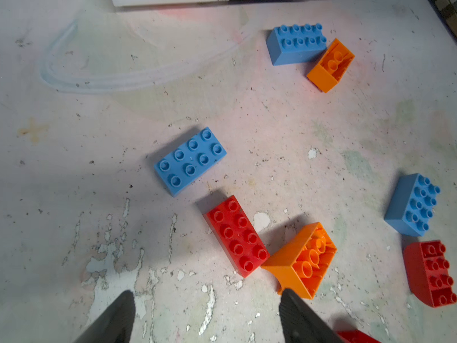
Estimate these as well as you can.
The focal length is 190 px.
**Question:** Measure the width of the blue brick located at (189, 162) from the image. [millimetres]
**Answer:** About 32 millimetres

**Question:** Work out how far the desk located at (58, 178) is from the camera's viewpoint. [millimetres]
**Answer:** About 169 millimetres

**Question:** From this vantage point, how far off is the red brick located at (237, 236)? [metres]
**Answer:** About 0.174 metres

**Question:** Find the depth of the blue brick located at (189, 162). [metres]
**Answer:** About 0.177 metres

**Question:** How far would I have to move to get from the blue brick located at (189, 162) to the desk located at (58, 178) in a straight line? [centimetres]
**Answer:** About 11.6 centimetres

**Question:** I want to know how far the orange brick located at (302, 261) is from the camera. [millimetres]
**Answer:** About 170 millimetres

